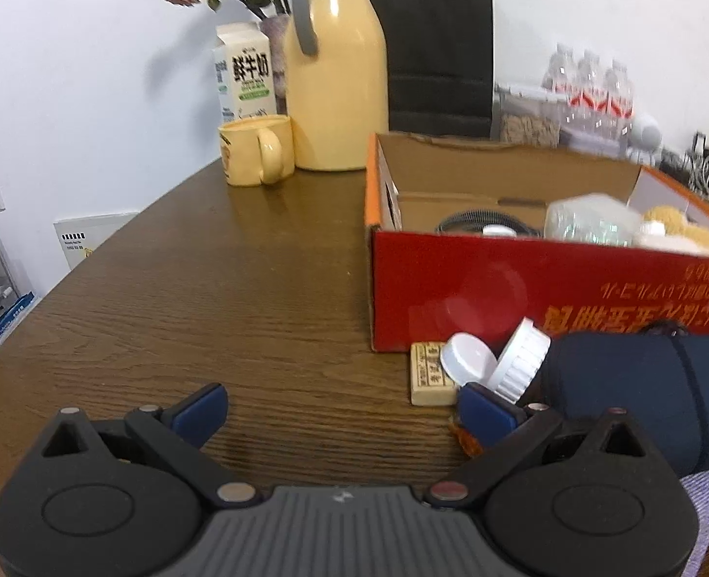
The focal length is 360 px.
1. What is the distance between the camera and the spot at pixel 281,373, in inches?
It's roughly 7.2in from the lens.
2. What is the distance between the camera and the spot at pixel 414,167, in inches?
It's roughly 13.9in from the lens.
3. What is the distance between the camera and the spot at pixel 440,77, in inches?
It's roughly 19.6in from the lens.
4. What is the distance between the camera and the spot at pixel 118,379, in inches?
It's roughly 7.0in from the lens.
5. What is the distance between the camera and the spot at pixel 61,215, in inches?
It's roughly 34.4in from the lens.
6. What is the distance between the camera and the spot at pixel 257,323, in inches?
It's roughly 8.6in from the lens.
